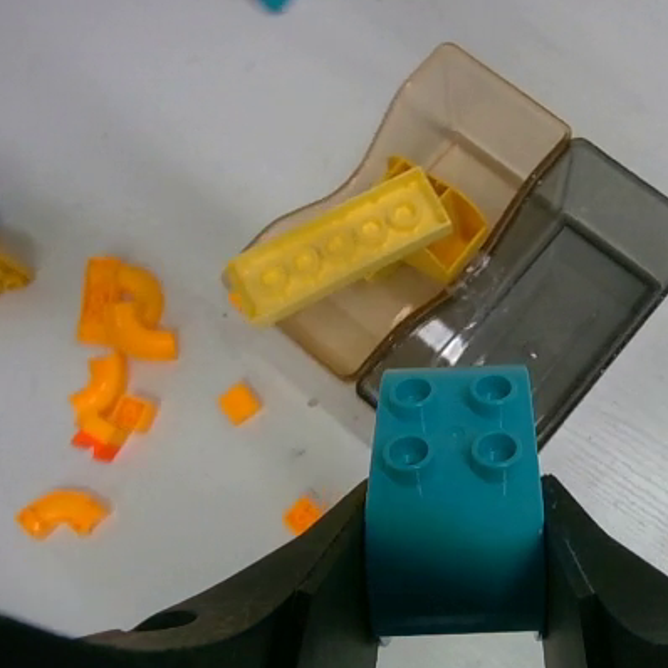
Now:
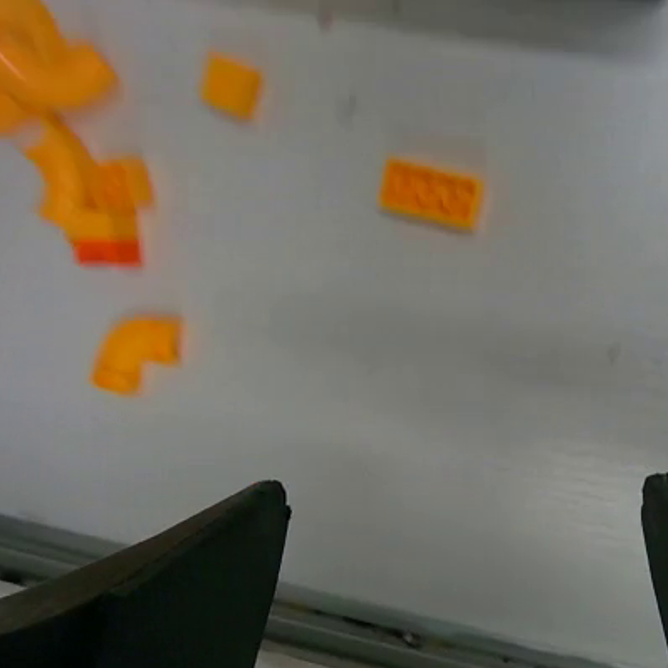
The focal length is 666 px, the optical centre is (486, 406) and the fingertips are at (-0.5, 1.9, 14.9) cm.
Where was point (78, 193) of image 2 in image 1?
[104, 402]
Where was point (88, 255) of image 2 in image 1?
[80, 441]
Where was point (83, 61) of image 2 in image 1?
[163, 335]
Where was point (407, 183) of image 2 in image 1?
[303, 516]
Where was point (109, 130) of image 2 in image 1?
[150, 380]
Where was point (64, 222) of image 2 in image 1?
[81, 411]
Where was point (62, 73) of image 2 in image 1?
[146, 335]
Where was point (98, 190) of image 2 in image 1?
[117, 408]
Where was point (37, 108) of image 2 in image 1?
[115, 343]
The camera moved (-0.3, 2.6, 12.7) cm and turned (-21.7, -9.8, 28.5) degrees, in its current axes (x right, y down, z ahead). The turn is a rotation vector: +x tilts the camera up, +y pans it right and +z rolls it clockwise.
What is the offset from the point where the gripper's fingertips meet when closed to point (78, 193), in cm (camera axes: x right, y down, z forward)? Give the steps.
Match in image 1: (104, 402)
Lens distortion: small
With the camera's turn undone = (104, 402) rotated by (21.7, 9.8, -28.5) degrees = (214, 311)
Disparity in x = 214 − 78 = 136 px
Pixels from centre = 214 − 486 = -272 px
Depth = (focal length × move right − pixels from centre × move ahead) ÷ disparity = (666 × (-0.3) − (-272) × 12.7) ÷ 136 = (-199.8 − (-3454.4)) ÷ 136 = 3254.6 ÷ 136 = 23.9 cm
Right of the camera ≈ -14.9 cm
Down from the camera ≈ -7.7 cm
From the fingertips = (right, down, depth) − fingertips = (-14.9, -7.7, 23.9) − (-0.5, 1.9, 14.9) = (-14.4, -9.6, 9.0) cm
Between the fingers? no
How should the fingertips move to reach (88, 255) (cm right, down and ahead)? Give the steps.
Match in image 1: (80, 441)
Lens distortion: small
With the camera's turn undone = (80, 441) rotated by (21.7, 9.8, -28.5) degrees = (220, 352)
Disparity in x = 220 − 88 = 132 px
Pixels from centre = 220 − 486 = -266 px
Depth = (focal length × move right − pixels from centre × move ahead) ÷ disparity = (666 × (-0.3) − (-266) × 12.7) ÷ 132 = (-199.8 − (-3378.2)) ÷ 132 = 3178.4 ÷ 132 = 24.1 cm
Right of the camera ≈ -14.6 cm
Down from the camera ≈ -5.5 cm
From the fingertips = (right, down, depth) − fingertips = (-14.6, -5.5, 24.1) − (-0.5, 1.9, 14.9) = (-14.1, -7.4, 9.2) cm
Between the fingers? no
